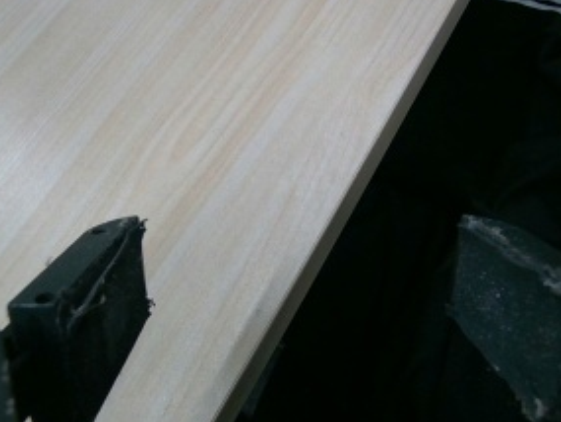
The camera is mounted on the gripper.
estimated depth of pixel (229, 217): 14.1 cm
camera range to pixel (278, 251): 13.2 cm
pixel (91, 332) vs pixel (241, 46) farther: Pixel (241, 46)
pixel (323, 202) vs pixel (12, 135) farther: Pixel (12, 135)
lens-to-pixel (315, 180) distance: 13.9 cm
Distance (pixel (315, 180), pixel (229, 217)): 3.1 cm
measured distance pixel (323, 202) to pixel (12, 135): 14.6 cm
